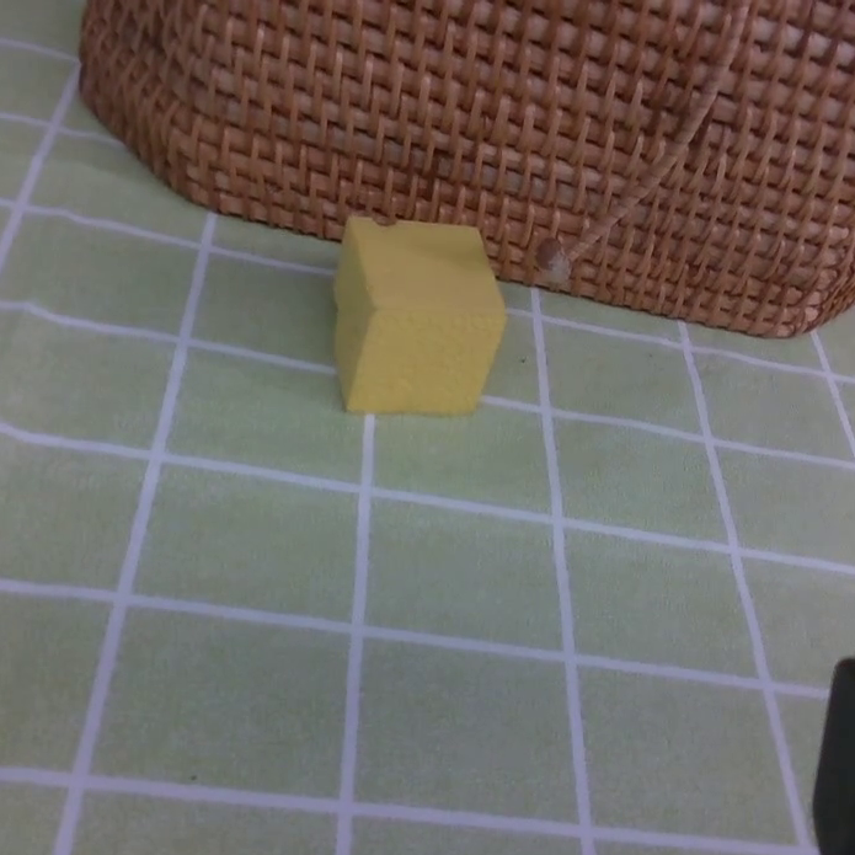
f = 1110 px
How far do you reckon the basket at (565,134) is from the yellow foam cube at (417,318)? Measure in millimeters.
72 millimeters

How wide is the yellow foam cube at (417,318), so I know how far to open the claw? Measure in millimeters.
43 millimeters

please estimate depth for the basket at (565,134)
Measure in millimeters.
289 millimeters

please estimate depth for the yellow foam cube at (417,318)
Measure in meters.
0.256 meters

